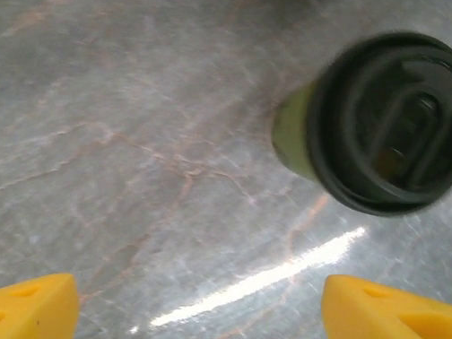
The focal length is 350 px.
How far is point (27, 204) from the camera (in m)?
0.257
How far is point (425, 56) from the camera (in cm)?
15.7
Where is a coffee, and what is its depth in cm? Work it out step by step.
Location: (387, 124)
Edge pixels: (333, 62), (440, 197)
Size in the image = √((440 − 333)² + (197 − 62)²) = 172 px
Real size ≈ 8.0 cm
Depth = focal length × real size ÷ size in the image = 350 × 8.0 ÷ 172 = 16.3 cm
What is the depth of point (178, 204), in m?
0.270
